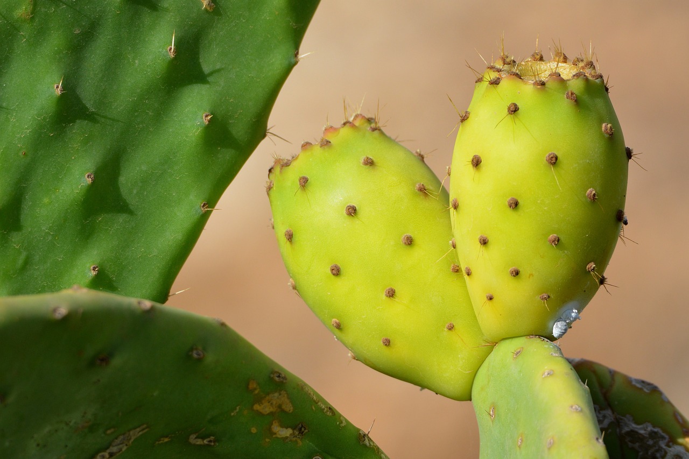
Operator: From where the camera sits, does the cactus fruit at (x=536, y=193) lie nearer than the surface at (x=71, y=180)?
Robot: yes
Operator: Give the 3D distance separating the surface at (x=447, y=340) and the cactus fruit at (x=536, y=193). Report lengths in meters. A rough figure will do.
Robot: ~0.06 m
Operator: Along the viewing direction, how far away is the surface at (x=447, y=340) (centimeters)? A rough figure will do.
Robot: ~31 cm
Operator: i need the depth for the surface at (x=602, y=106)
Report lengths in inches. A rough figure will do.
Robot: ~11 in
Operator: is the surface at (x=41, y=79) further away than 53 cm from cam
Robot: no
